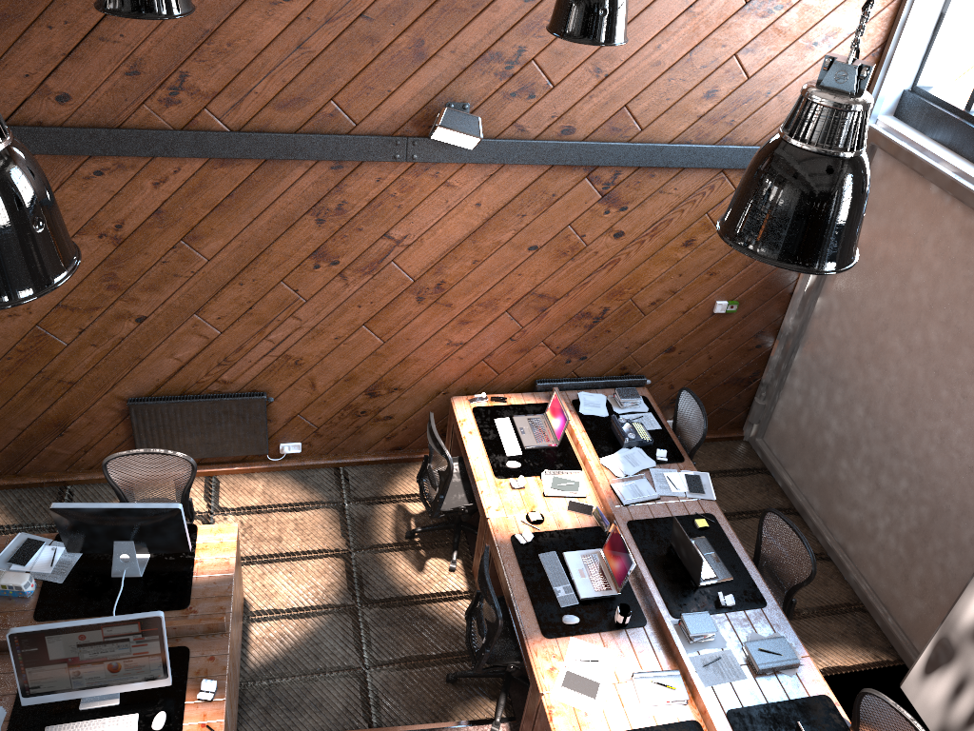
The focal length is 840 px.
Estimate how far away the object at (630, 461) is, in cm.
647.7
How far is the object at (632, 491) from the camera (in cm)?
620.4
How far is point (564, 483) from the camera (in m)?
6.135
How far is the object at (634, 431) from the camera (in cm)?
669.8
